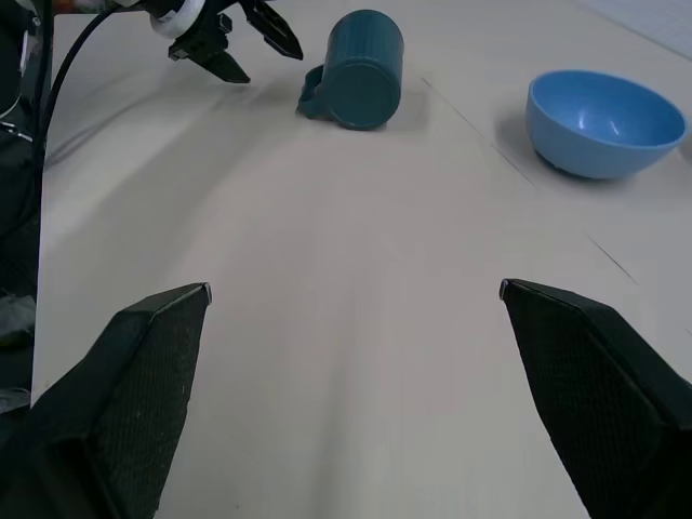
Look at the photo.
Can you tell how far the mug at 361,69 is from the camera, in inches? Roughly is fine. 14 in
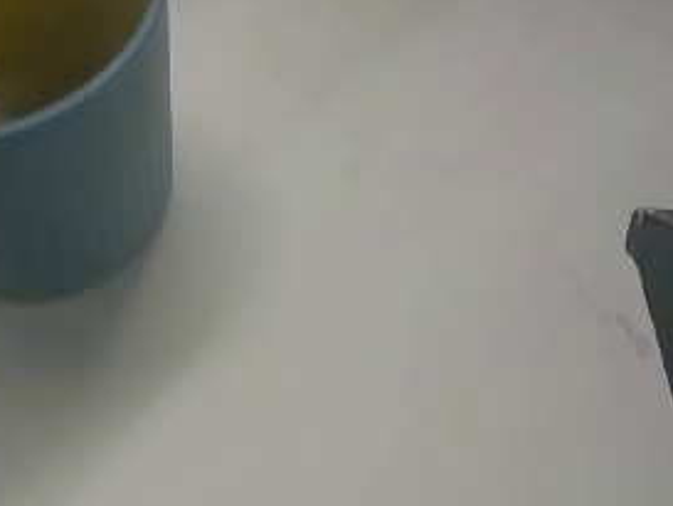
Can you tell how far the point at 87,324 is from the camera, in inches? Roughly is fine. 10 in
